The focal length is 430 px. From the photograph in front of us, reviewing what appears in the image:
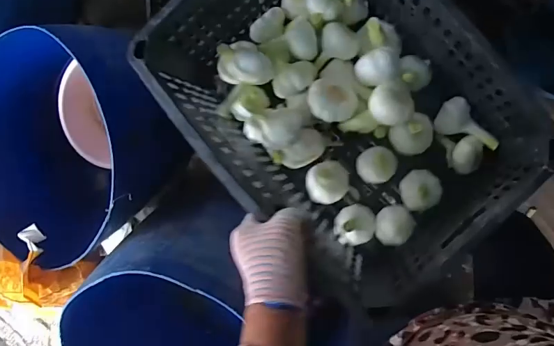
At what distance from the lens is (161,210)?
4.198ft

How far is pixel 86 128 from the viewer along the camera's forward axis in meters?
1.259

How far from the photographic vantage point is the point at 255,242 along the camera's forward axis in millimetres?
436

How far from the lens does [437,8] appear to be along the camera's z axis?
426mm
